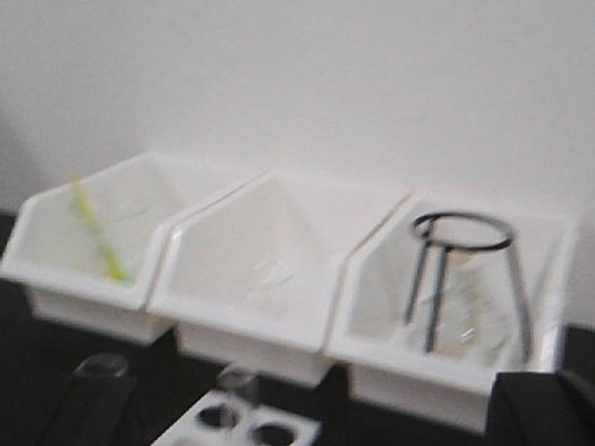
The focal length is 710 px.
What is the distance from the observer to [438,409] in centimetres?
53.1

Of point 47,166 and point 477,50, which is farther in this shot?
point 47,166

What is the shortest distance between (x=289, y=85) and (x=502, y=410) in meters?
0.64

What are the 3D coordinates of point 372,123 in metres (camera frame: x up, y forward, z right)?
(0.099, 0.703, 0.075)

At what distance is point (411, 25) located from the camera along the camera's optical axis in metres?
0.66

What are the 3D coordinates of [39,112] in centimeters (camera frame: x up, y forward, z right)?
(13.4, 87.2, -31.2)

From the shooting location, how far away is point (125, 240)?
70.1 centimetres

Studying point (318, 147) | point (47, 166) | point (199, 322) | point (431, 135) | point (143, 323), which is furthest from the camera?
point (47, 166)

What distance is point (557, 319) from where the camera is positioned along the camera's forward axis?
1.606 ft

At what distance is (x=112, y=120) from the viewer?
0.83 metres

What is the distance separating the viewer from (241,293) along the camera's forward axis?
2.300 feet

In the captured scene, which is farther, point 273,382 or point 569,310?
point 569,310

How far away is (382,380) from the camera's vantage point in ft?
1.77

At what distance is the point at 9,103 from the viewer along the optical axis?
2.912ft

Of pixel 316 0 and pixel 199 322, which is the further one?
pixel 316 0

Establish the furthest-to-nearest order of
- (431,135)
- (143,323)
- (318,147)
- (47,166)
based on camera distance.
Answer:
(47,166) > (318,147) > (431,135) > (143,323)

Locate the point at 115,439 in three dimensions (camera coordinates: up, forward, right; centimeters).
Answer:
(-3.0, 9.8, -2.5)

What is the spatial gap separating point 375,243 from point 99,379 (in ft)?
1.57

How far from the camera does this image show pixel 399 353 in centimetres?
51.1

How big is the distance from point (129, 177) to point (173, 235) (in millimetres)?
200

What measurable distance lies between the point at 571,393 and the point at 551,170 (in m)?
0.58

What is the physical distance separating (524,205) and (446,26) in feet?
0.60

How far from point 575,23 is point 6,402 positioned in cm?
55.8
